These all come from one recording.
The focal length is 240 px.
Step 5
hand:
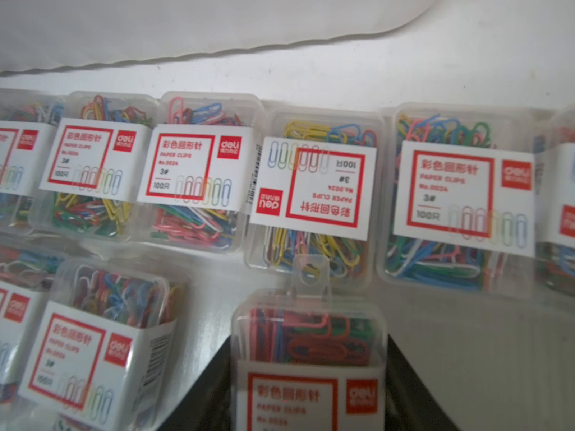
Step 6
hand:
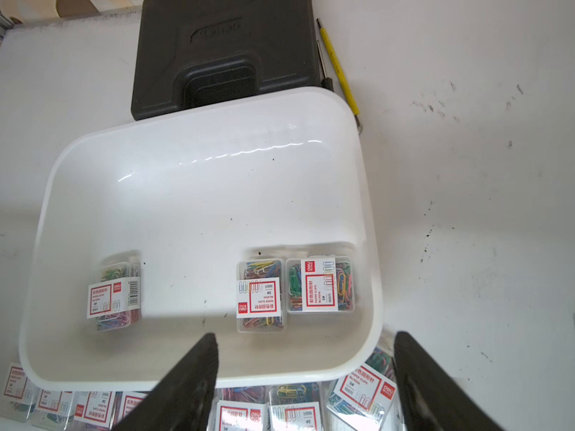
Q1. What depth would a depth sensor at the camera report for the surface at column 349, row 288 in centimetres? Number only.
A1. 24.0

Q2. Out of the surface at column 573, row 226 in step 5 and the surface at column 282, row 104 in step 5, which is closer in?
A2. surface at column 573, row 226 in step 5

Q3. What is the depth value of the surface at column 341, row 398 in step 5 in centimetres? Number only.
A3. 6.5

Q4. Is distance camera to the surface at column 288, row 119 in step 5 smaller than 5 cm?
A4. nope

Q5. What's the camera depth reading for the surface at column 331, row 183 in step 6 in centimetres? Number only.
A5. 28.4

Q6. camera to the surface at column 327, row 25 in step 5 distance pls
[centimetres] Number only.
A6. 11.7

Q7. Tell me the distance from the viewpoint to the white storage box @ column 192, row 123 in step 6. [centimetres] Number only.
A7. 27.6

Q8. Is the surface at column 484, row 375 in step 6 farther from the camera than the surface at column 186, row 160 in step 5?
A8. yep

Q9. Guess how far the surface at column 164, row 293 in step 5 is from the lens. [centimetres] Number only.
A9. 11.2

